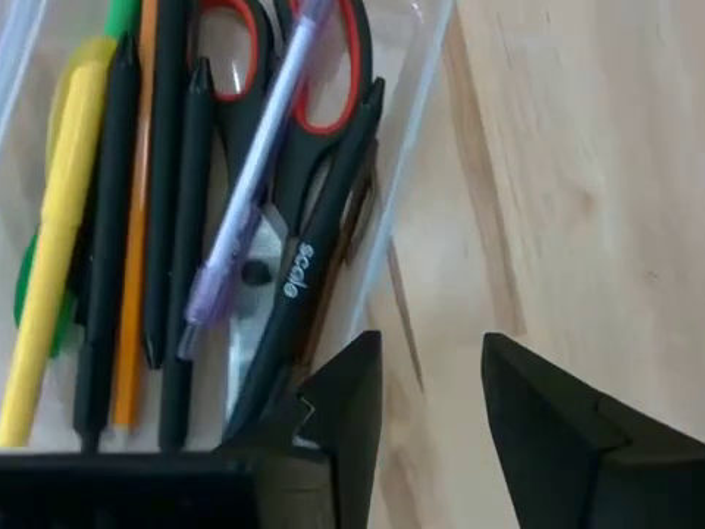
> The yellow marker at [56, 252]: nearer than 10 in to the end effector's fingertips?
Yes
> How far apart are the fingertips and the purple pen at [247, 191]?
3.7 in
